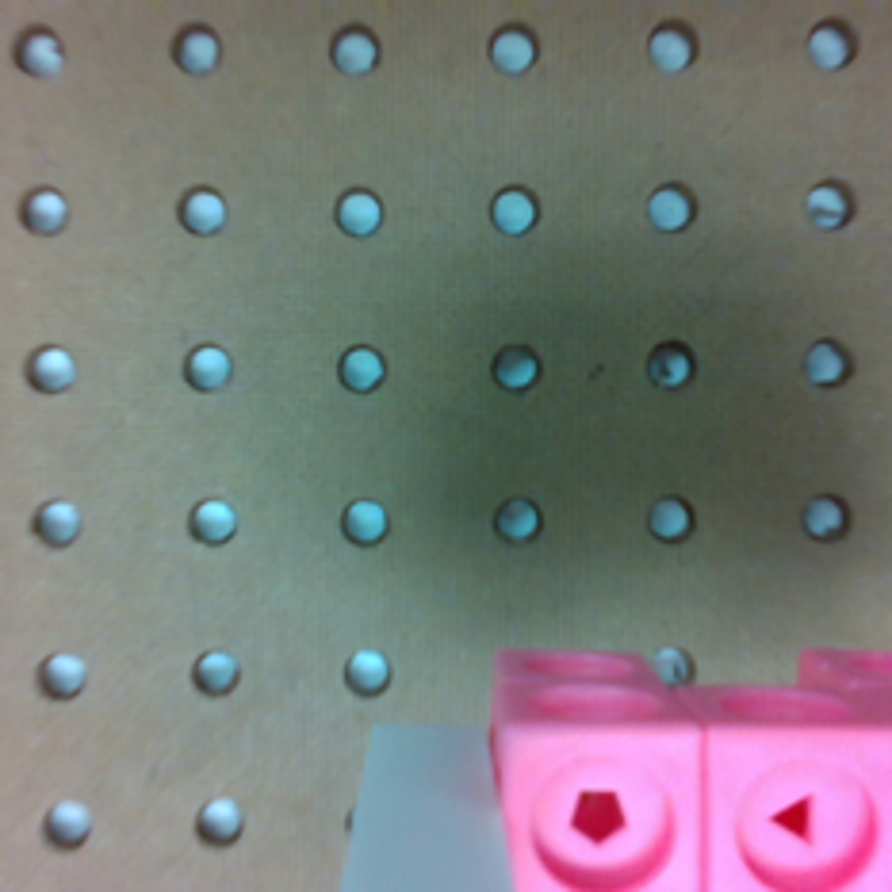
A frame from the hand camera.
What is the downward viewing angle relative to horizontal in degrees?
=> 87
